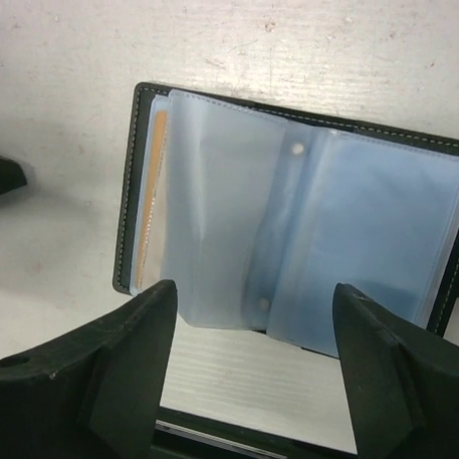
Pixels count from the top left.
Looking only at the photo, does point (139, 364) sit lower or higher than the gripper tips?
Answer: lower
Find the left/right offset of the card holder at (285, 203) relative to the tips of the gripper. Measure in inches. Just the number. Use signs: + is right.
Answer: 0.5
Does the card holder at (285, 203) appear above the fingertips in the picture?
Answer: yes
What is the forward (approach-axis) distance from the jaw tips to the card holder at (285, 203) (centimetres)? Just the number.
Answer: 4.0
